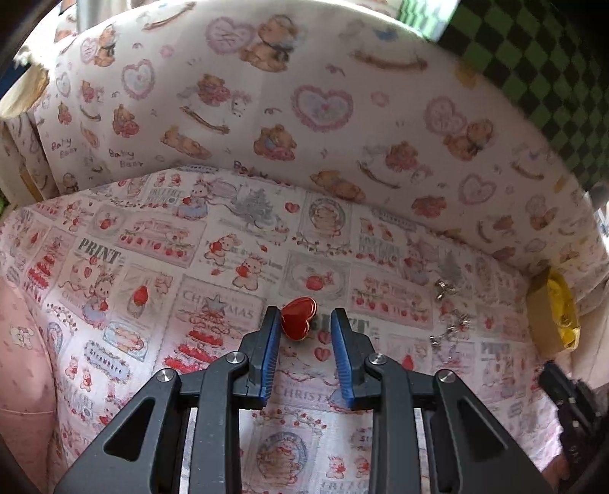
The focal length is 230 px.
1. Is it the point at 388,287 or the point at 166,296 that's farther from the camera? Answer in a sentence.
I'd go with the point at 388,287.
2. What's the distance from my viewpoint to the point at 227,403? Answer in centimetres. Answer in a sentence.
That's 5.5 centimetres.
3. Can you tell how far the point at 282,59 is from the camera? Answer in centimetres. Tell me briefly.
Roughly 9.3 centimetres.
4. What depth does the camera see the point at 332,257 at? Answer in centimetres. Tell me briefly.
Looks like 15.3 centimetres.
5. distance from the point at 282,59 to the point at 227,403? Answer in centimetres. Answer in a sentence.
The distance is about 15.3 centimetres.
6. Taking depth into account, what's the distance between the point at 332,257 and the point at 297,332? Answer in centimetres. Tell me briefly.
Somewhere around 5.7 centimetres.
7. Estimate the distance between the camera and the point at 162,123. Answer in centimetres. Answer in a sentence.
The depth is 13.3 centimetres.
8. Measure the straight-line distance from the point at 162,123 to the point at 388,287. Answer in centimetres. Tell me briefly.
About 20.5 centimetres apart.
